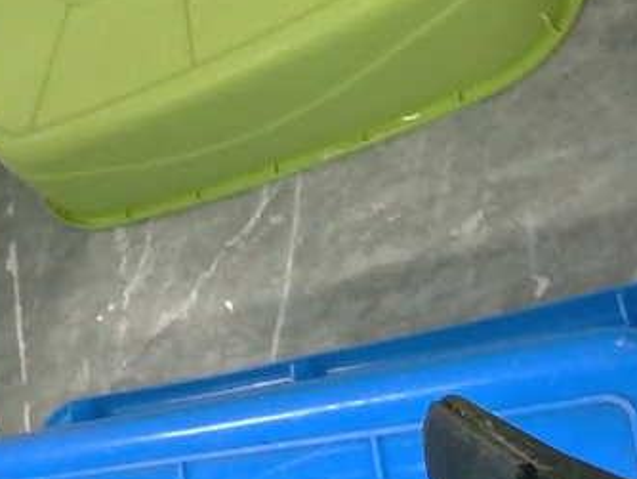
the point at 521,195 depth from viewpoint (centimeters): 37
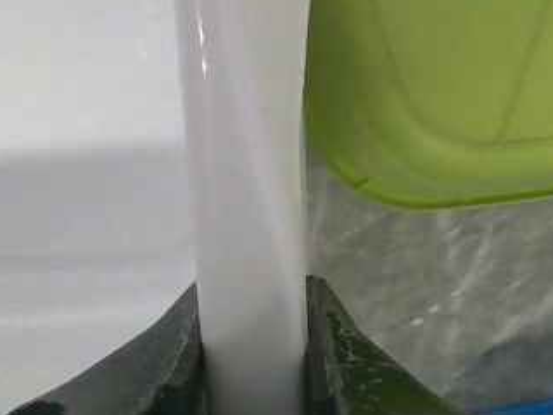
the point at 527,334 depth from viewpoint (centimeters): 34
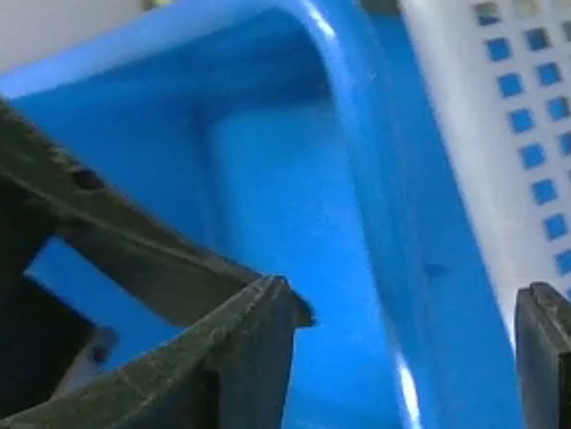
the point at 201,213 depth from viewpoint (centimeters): 58
